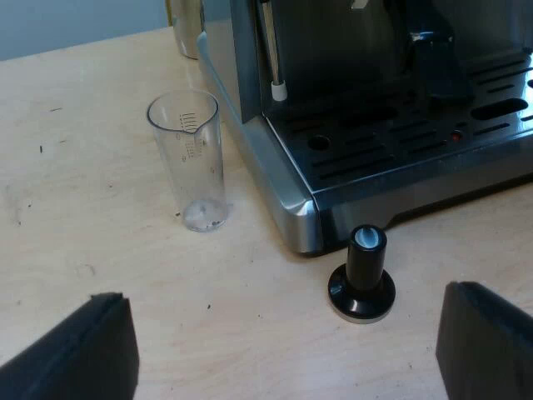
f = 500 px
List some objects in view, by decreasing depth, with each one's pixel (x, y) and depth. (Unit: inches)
metal cup: [186, 24]; 23.8 in
silver espresso machine: [343, 115]; 17.8 in
clear plastic measuring cup: [186, 123]; 15.7 in
black coffee tamper: [361, 291]; 14.3 in

